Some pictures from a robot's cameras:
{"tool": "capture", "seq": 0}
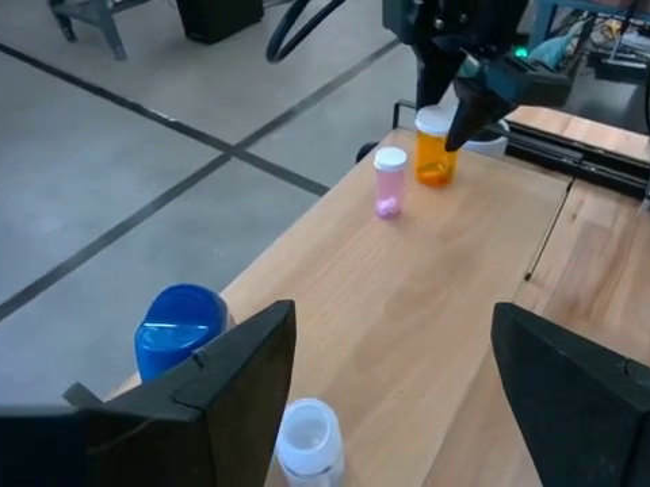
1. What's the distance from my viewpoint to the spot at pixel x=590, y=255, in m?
Roughly 0.543m from the viewpoint.
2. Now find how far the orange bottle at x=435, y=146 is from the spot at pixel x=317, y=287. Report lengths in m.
That's roughly 0.174m.
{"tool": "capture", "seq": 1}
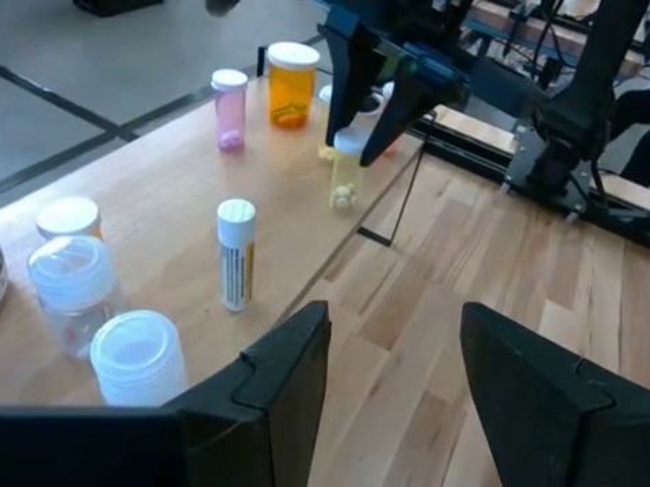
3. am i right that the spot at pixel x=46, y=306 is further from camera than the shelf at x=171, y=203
no
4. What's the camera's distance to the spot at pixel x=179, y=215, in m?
Roughly 0.318m.
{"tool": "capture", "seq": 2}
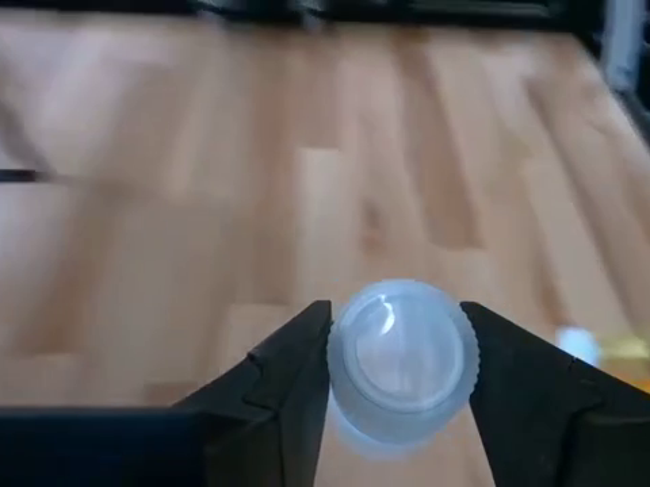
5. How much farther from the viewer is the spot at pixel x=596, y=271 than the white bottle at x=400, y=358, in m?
It's 0.218m farther away.
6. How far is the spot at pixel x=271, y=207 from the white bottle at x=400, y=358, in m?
approx 0.263m
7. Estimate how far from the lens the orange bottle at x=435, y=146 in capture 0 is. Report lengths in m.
It's 0.403m away.
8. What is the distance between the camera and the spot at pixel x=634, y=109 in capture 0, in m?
About 2.060m.
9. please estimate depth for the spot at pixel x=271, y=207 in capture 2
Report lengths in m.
Around 0.340m.
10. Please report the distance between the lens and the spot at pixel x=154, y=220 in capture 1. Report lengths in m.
Its depth is about 0.313m.
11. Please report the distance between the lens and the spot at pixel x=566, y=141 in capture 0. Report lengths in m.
Depth: 0.692m.
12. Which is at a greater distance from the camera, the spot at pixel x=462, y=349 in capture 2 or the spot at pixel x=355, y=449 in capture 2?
The spot at pixel x=355, y=449 in capture 2 is farther.
